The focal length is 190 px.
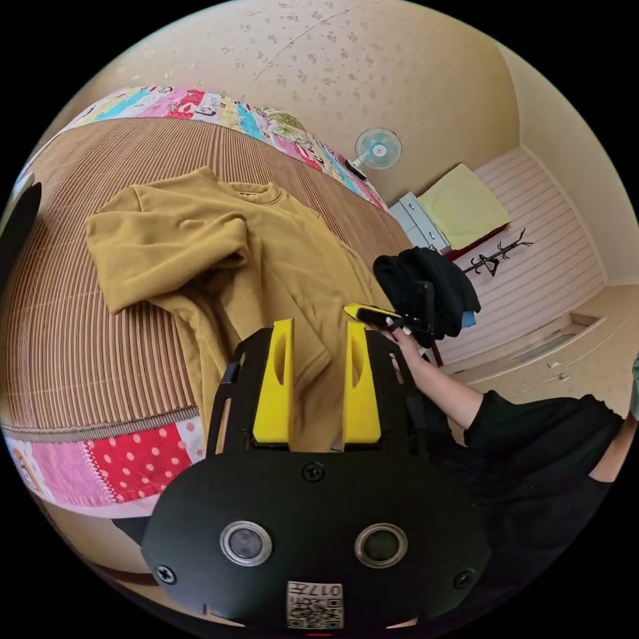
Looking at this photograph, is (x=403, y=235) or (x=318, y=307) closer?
(x=318, y=307)

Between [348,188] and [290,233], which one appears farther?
[348,188]

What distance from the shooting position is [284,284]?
1.025 ft

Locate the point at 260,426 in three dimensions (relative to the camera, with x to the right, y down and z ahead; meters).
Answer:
(-0.024, 0.038, 0.064)

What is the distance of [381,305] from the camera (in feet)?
1.800

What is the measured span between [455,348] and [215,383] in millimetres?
3251

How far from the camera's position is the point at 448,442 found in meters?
0.442

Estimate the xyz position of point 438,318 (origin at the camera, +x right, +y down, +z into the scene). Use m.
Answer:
(0.406, -0.029, 0.581)

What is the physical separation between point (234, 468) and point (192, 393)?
0.578ft

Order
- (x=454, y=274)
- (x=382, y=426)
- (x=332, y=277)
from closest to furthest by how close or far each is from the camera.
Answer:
(x=382, y=426) < (x=332, y=277) < (x=454, y=274)

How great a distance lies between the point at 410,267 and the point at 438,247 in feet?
6.258

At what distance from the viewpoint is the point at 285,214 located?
39.7cm

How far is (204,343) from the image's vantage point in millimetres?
188

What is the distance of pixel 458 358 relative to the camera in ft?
8.306

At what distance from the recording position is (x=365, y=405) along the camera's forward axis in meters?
0.073

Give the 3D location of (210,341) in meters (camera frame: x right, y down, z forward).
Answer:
(-0.126, 0.016, 0.190)

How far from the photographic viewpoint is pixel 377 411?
0.070 metres

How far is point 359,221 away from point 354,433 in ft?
3.004

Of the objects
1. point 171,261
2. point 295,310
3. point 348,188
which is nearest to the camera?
point 171,261

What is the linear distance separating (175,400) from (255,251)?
236mm

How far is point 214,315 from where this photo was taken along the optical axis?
20.9 centimetres

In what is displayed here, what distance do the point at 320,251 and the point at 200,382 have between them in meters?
0.375
